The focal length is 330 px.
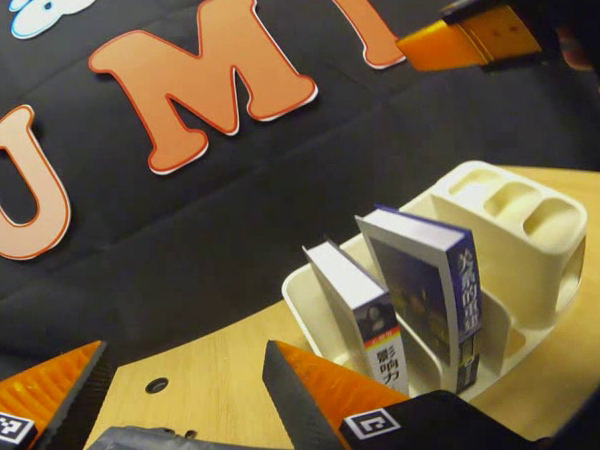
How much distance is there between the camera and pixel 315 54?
0.56 m

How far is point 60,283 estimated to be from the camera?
54.3 centimetres

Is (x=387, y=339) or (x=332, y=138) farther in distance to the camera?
(x=332, y=138)

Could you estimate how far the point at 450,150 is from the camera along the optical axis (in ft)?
2.43

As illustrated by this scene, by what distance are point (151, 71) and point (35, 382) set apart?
60.7 cm

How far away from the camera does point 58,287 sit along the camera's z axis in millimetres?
544

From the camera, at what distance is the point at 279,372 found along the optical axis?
129 mm

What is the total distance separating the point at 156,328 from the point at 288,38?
2.526 feet

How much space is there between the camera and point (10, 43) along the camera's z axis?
1.187 feet

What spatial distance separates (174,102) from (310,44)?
0.31 m

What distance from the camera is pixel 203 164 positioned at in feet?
1.90

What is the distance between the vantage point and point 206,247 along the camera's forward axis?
0.63 m

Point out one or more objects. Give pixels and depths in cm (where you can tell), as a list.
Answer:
- wooden table [222,374]: 54.9 cm
- cream bookshelf [527,234]

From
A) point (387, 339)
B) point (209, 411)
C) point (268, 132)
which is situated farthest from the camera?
point (268, 132)

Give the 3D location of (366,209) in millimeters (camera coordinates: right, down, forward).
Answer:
(148, -36, 692)

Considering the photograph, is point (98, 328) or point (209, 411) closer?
point (209, 411)

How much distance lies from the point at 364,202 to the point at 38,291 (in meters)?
0.77

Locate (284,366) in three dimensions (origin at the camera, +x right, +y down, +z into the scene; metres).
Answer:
(-0.002, 0.067, 0.125)
